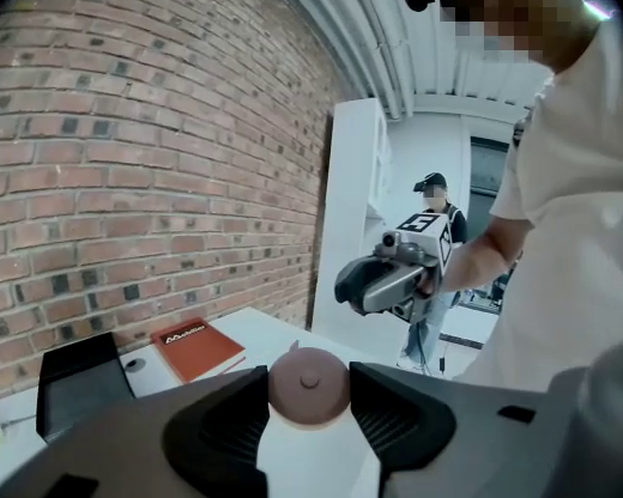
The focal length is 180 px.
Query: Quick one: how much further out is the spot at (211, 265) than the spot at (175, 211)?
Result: roughly 0.124 m
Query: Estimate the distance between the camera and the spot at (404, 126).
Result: roughly 1.930 m
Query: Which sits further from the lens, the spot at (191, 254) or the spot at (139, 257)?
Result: the spot at (191, 254)
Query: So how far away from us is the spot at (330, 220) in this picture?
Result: roughly 1.089 m
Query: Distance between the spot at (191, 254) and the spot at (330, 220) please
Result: roughly 0.781 m
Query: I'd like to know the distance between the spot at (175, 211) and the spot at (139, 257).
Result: roughly 0.164 m
